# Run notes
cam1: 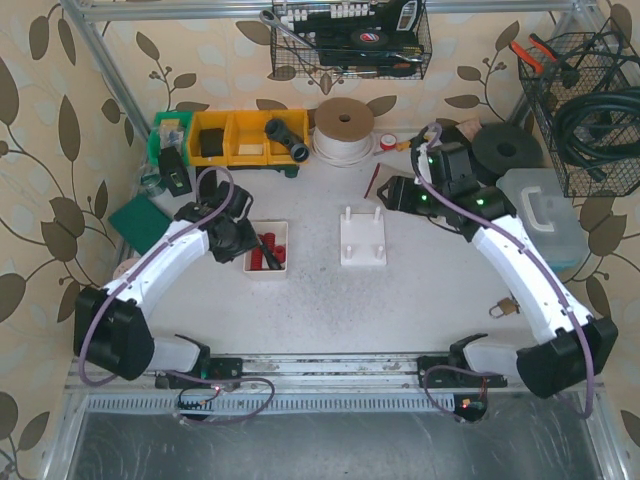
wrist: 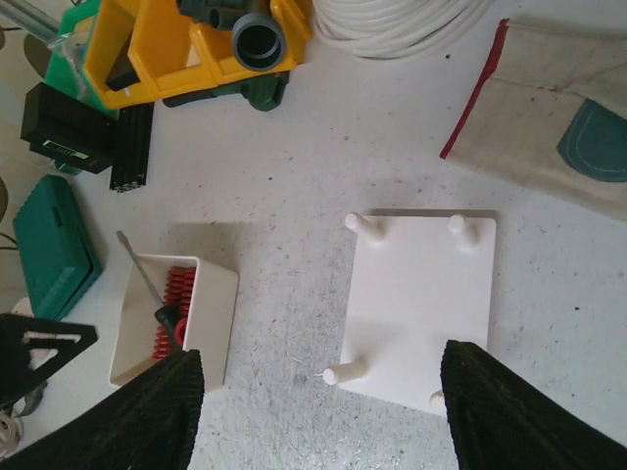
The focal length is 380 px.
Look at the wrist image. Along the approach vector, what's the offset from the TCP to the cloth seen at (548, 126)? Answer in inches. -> 10
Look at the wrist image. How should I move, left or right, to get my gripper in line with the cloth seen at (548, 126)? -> right
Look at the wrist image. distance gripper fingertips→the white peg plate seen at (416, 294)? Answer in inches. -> 10
